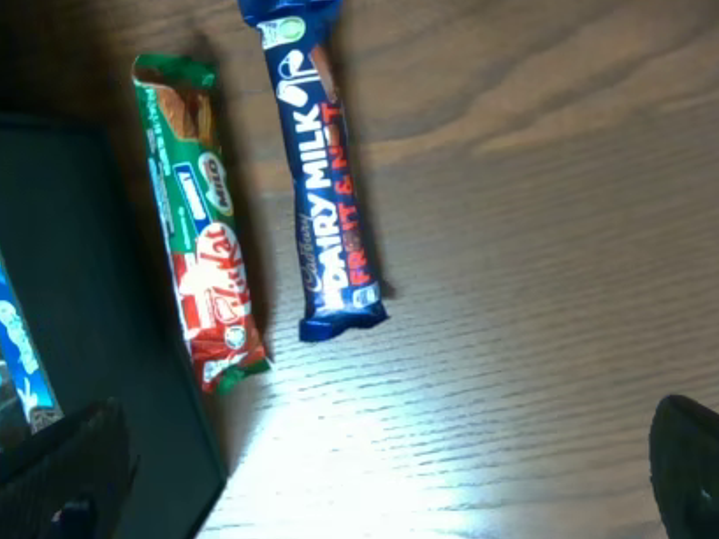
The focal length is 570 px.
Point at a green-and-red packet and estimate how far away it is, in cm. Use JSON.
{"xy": [174, 81], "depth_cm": 22.4}
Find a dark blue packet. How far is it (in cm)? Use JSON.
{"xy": [289, 7], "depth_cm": 21.7}
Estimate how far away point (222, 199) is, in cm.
23.4
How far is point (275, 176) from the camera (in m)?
0.25
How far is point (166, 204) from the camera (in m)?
0.23
